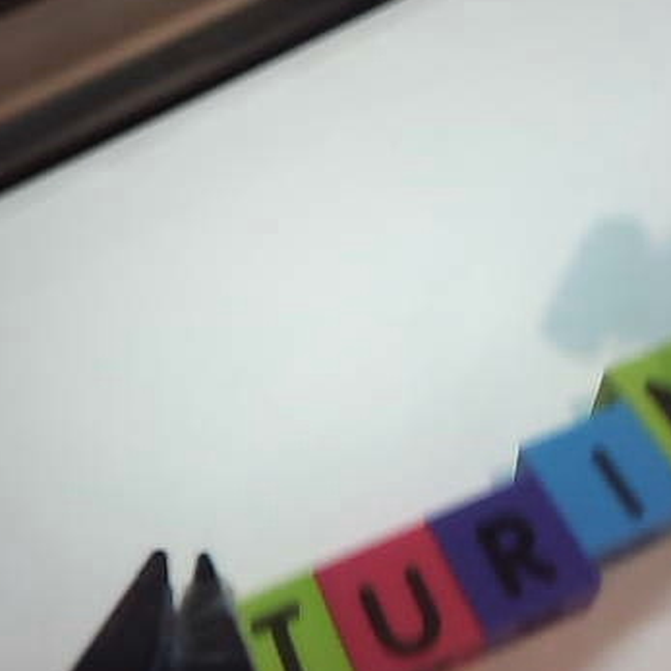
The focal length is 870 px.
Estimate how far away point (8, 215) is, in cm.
57.2
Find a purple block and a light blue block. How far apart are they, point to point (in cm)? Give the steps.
Purple block: pixel (525, 573), depth: about 34.4 cm
Light blue block: pixel (610, 480), depth: about 35.9 cm
Difference across the image: about 5.1 cm
Depth difference = 35.9 - 34.4 = 1.5 cm
Straight-line distance = sqrt(difference across the image^2 + depth difference^2) = sqrt(5.1^2 + 1.5^2) = 5.3 cm
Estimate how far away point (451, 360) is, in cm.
45.6
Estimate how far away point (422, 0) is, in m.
0.617
